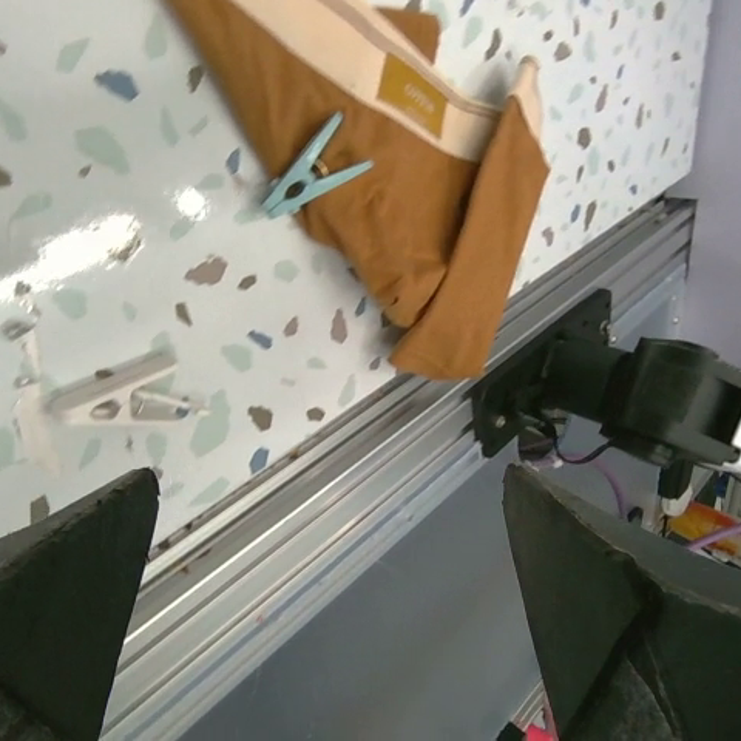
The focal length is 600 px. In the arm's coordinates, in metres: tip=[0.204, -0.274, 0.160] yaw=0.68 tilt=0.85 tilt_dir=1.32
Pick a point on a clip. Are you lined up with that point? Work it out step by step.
Clip: pixel (116, 397)
Where the gripper would land if lowered vertically: (98, 336)
Error right in the image ≈ 0.000 m
Error up in the image ≈ -0.024 m
Image right, in the arm's axes = (cos(yaw), sin(yaw)) = (cos(0.68), sin(0.68)) = (0.778, 0.629)
Image up, in the arm's axes = (-sin(yaw), cos(yaw)) = (-0.629, 0.778)
Move = error right × image right + error up × image up = 0.000 × (0.778, 0.629) + (-0.024) × (-0.629, 0.778) = (0.015, -0.019) m
Target = tip + move = (0.204, -0.274) + (0.015, -0.019) = (0.219, -0.293) m
Length of the move = √(0.015² + (-0.019)²) = 0.024 m
Lined up (within 0.02 m)? 0.024 ≥ 0.02, so no
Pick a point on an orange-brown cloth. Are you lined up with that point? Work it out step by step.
Orange-brown cloth: pixel (433, 227)
Where the gripper would land if lowered vertically: (98, 336)
Error right in the image ≈ 0.188 m
Error up in the image ≈ 0.029 m
Image right, in the arm's axes = (cos(yaw), sin(yaw)) = (cos(0.68), sin(0.68)) = (0.778, 0.629)
Image up, in the arm's axes = (-sin(yaw), cos(yaw)) = (-0.629, 0.778)
Move = error right × image right + error up × image up = 0.188 × (0.778, 0.629) + 0.029 × (-0.629, 0.778) = (0.128, 0.141) m
Target = tip + move = (0.204, -0.274) + (0.128, 0.141) = (0.332, -0.133) m
Length of the move = √(0.128² + 0.141²) = 0.190 m
Lined up (within 0.02 m)? 0.190 ≥ 0.02, so no
